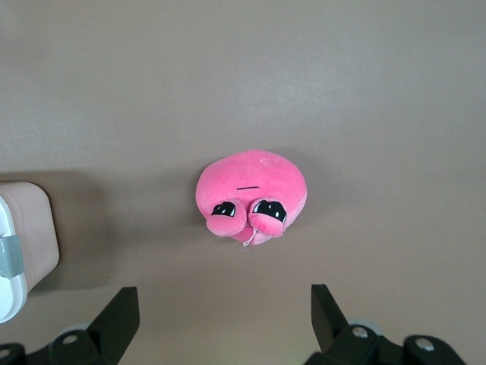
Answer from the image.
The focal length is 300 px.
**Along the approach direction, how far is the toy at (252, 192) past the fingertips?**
Around 11.1 in forward.

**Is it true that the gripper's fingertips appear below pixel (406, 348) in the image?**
No.

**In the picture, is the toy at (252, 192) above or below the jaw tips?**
The toy at (252, 192) appears above the jaw tips in the picture.

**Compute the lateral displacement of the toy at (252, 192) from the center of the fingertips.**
1.0 in right.

